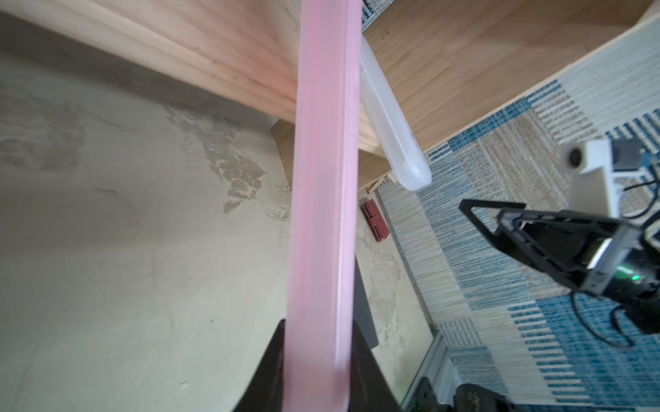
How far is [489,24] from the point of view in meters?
0.252

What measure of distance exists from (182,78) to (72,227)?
20.1cm

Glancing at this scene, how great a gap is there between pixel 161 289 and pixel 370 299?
0.386m

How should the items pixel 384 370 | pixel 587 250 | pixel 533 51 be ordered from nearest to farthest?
pixel 384 370
pixel 587 250
pixel 533 51

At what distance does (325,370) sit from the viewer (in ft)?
0.230

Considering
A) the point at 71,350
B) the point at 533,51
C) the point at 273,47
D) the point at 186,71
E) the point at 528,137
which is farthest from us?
the point at 528,137

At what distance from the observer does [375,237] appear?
619mm

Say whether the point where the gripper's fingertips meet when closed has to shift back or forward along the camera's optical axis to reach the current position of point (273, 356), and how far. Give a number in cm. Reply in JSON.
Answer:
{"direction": "back", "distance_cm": 2.4}

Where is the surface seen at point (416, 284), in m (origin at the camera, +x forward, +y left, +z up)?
(0.742, -0.313, -0.255)

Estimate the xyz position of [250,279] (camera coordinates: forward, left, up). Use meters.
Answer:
(0.300, 0.090, -0.096)

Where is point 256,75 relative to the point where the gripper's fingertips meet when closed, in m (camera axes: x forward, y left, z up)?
(0.018, 0.031, 0.108)

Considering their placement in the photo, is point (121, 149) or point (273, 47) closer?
point (273, 47)

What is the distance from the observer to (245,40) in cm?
11.9

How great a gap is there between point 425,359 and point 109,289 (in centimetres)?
64.3

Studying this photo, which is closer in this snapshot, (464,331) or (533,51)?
(533,51)

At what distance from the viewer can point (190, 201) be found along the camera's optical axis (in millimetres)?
286

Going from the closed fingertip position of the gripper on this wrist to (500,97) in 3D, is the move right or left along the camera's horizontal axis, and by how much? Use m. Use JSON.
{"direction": "right", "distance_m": 0.196}

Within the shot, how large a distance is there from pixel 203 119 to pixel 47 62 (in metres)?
0.158

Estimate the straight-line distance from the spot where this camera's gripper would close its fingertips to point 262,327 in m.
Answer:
0.224

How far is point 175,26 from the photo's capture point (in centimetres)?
8.7

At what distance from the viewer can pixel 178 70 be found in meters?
0.092

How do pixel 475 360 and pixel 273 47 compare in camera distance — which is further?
pixel 475 360

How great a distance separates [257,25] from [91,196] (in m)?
0.218

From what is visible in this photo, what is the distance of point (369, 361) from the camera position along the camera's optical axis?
7.1 centimetres

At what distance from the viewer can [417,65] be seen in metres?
0.300

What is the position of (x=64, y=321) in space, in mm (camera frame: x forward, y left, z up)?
(175, 193, -87)

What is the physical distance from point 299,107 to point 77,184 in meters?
0.256
